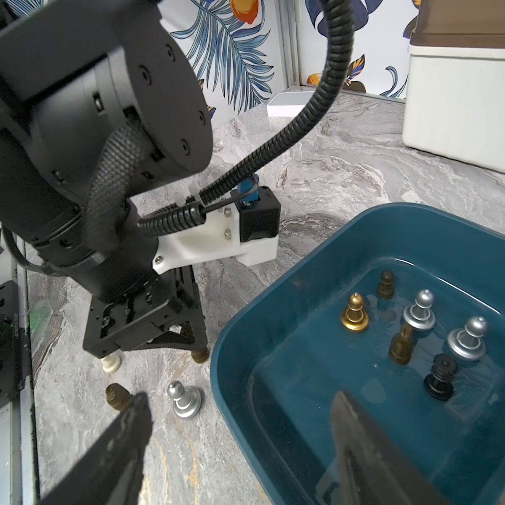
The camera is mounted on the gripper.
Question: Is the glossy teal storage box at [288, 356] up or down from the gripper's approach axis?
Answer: Down.

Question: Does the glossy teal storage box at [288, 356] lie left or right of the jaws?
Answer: Right.

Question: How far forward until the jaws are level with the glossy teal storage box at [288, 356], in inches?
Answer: 5.1 in.

